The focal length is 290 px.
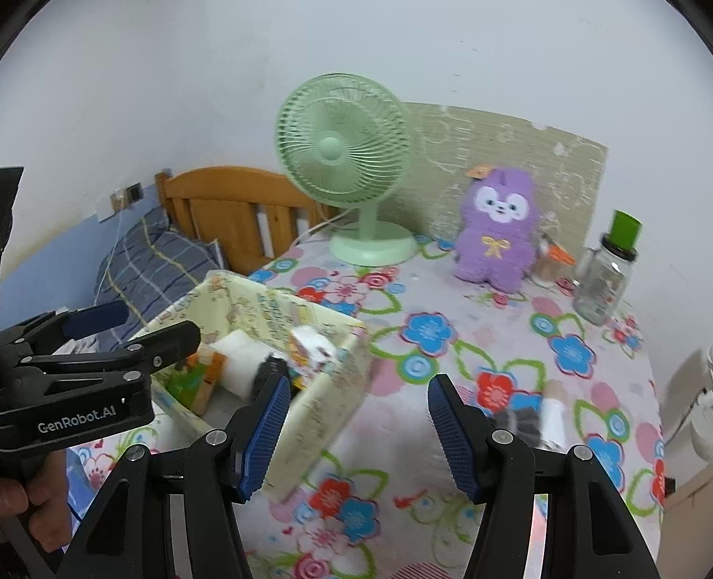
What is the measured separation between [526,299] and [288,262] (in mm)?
423

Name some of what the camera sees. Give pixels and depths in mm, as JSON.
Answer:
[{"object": "table", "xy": [455, 314], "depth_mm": 396}]

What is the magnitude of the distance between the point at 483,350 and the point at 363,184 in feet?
0.915

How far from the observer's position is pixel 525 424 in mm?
211

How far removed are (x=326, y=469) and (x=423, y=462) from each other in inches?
3.48

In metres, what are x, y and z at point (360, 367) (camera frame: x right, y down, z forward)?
(0.004, 0.069, 0.250)

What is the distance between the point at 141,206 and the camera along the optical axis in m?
1.014

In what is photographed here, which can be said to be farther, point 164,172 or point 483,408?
point 164,172

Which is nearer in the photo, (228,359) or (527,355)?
(228,359)

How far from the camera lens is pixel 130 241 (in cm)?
90.0

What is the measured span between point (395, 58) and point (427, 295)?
0.467 meters

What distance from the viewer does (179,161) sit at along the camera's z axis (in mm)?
935

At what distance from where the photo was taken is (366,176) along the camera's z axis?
1.268ft

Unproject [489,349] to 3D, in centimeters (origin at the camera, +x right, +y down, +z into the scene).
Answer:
(16.9, 7.5, 33.6)

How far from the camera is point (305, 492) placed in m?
0.203

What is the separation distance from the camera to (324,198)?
0.444m

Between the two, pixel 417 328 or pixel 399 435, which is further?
pixel 417 328

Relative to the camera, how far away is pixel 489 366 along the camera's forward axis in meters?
0.314
